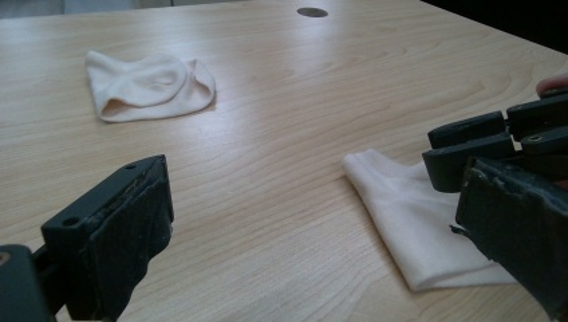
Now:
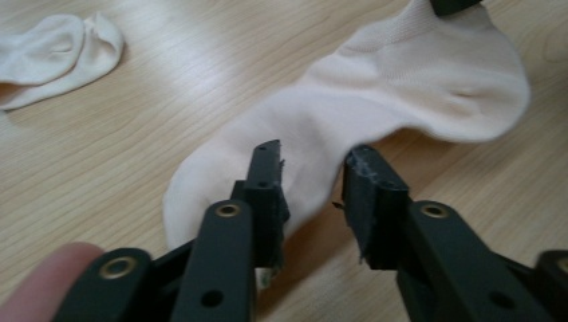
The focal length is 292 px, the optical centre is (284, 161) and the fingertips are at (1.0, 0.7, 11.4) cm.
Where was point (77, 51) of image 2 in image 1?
[178, 87]
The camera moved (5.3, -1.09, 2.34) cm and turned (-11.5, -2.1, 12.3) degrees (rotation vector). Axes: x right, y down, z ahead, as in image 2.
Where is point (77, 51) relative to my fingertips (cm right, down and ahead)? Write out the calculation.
Match in image 1: (178, 87)
Lens distortion: small
Corrected for the turn = (178, 87) rotated by (11.5, 2.1, -12.3) degrees = (163, 48)
Shift in x = 163 - 77 = 86 px
Pixels from centre = 163 - 284 = -121 px
Depth = (focal length × move right - pixels from centre × move ahead) / shift = (292 × 5.3 - (-121) × 2.34) / 86 = (1547.6 - (-283.14)) / 86 = 1830.74 / 86 = 21.3 cm
Right of the camera ≈ -15.3 cm
Down from the camera ≈ -8.1 cm
From the fingertips = (right, down, depth) - fingertips = (-15.3, -8.1, 21.3) - (1.0, 0.7, 11.4) = (-16.3, -8.8, 9.9) cm
Would the fingertips close on that exact spot? no
